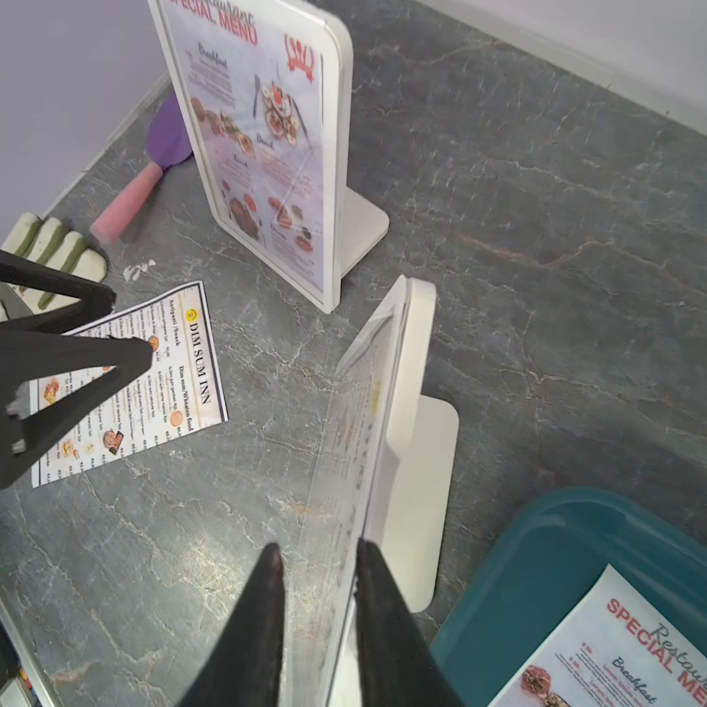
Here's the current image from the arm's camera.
**Say whether the white menu holder @ [260, 57] is left of the gripper.**
Yes.

**How far is it, along the gripper's heading, from the fingertips to the white menu holder @ [260, 57] in cm?**
19.3 cm.

**How much should the hand move up or down, in its own frame, to line up with the white menu holder @ [260, 57] in cm?**
Up by 12.2 cm.

